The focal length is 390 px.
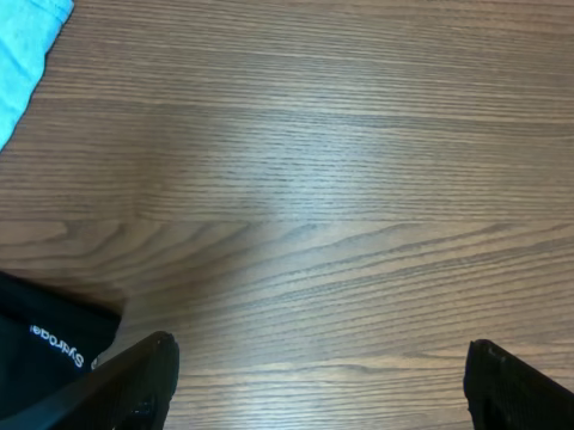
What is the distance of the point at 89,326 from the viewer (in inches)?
11.50

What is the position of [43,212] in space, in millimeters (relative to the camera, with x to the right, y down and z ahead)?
(-174, -2, 296)

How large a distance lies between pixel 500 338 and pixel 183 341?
291 mm

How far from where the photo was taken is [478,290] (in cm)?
34.9

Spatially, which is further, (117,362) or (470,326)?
(470,326)

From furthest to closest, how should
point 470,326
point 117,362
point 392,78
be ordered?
point 470,326, point 392,78, point 117,362

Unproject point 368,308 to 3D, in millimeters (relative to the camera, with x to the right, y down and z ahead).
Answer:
(72, 82, 335)

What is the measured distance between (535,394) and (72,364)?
30.9 centimetres

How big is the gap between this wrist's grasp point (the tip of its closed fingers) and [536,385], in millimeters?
47

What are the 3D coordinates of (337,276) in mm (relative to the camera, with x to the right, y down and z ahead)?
(44, 53, 329)

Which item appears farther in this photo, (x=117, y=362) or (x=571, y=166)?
(x=571, y=166)

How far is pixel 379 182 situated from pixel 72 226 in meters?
0.240

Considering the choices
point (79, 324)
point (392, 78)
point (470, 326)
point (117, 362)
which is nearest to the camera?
point (117, 362)

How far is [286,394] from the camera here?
0.332m

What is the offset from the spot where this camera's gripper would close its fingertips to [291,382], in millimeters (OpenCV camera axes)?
(-4, 109, 236)

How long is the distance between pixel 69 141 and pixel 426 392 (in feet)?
1.194

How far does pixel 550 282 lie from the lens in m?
0.359

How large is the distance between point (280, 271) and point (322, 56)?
17.8 centimetres

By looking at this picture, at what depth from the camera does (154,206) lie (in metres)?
0.306

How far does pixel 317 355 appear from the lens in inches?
13.09

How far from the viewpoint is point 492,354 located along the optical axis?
0.259ft

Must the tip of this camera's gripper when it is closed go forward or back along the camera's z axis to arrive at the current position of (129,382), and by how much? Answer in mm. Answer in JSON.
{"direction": "back", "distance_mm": 19}

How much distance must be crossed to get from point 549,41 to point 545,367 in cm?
31.9

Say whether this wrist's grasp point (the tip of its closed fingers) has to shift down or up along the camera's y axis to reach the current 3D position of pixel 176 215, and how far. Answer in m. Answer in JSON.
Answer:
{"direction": "up", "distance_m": 0.033}

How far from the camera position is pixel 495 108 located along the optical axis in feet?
1.104

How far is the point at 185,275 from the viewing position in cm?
31.3
